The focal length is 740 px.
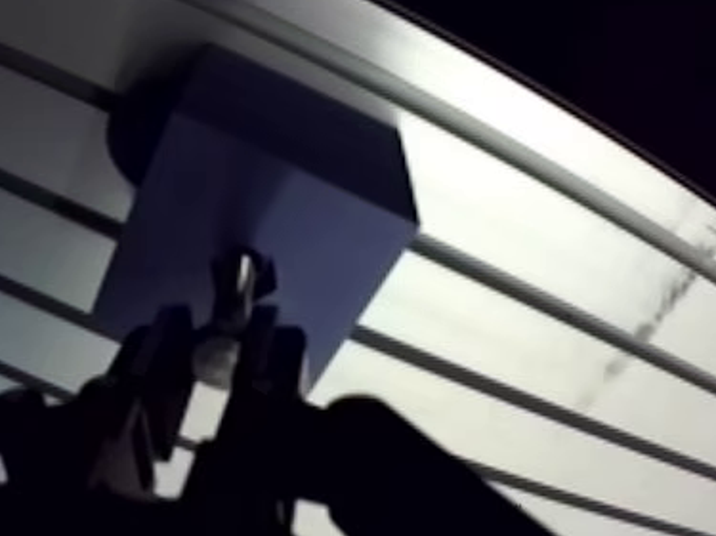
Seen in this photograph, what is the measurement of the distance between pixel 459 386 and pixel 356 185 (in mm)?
154

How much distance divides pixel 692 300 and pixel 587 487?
126 millimetres

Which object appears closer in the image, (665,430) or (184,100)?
(184,100)

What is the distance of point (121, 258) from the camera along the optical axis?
203mm

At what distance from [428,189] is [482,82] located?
0.150 ft

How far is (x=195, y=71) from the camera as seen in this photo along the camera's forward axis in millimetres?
212

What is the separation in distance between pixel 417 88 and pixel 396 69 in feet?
0.048

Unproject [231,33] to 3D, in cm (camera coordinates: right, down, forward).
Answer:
(-4.3, -8.0, 23.9)

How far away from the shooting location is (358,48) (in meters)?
0.243

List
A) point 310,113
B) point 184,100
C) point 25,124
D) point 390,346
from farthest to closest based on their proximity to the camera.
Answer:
point 390,346 → point 25,124 → point 310,113 → point 184,100

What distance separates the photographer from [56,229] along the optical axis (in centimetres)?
27.9

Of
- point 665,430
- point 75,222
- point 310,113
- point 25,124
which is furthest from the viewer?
point 665,430

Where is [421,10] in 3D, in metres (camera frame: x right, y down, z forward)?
(0.023, -0.094, 0.256)

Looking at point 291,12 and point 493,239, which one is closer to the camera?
point 291,12

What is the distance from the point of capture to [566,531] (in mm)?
394

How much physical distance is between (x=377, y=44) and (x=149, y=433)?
158mm

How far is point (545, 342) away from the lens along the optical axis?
12.41 inches

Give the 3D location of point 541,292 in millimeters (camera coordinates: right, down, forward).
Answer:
(79, 11, 308)

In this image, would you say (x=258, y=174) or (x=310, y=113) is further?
(x=310, y=113)

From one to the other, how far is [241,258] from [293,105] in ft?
0.183

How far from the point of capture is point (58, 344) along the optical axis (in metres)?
0.310

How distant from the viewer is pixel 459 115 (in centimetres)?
26.6

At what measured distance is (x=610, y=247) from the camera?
28.9cm
